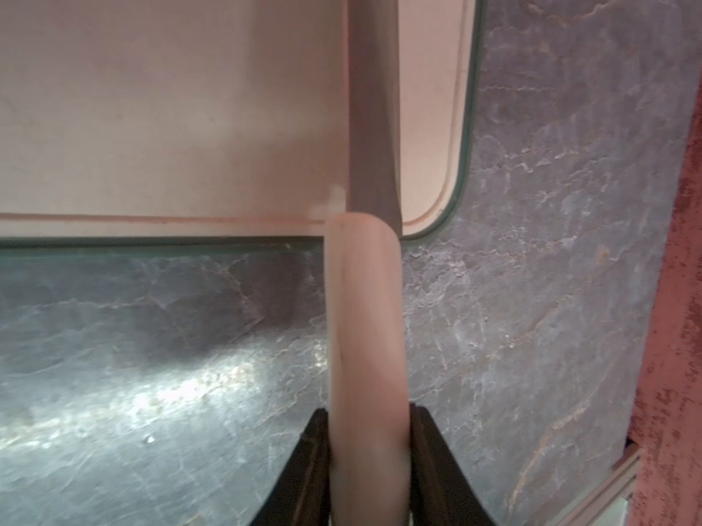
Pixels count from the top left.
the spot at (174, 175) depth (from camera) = 9.6 cm.
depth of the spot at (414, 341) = 16.6 cm.
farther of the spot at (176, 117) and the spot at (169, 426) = The spot at (169, 426).
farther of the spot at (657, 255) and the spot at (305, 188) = The spot at (657, 255).
